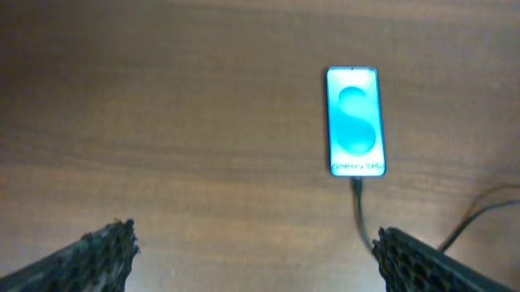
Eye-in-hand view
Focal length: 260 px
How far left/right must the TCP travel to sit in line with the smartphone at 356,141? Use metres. right 0.132
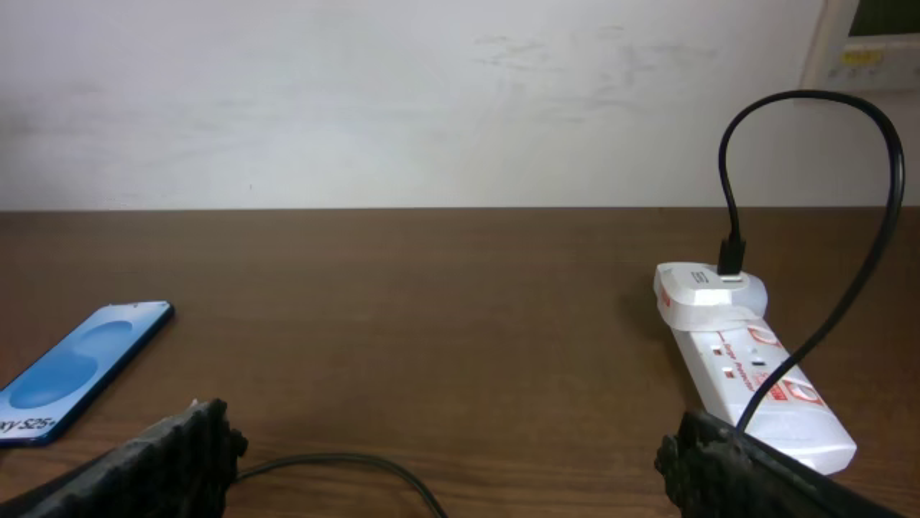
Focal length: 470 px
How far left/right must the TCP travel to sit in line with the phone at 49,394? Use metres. left 0.301
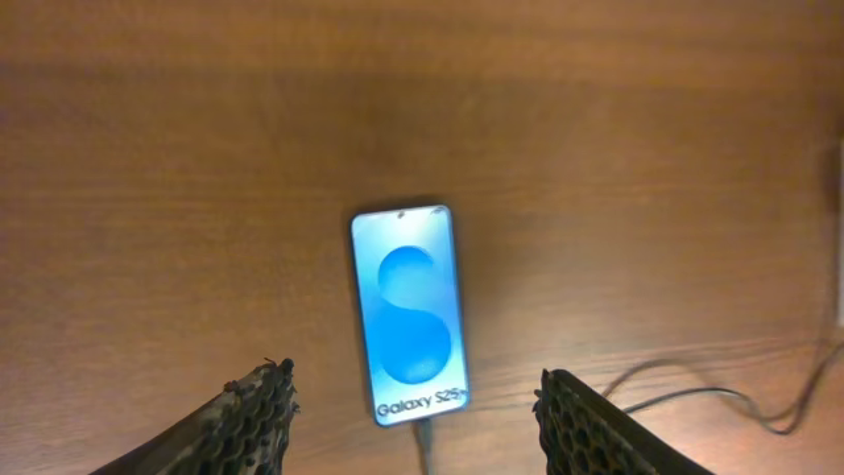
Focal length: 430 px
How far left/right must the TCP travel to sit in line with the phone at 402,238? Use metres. left 0.014
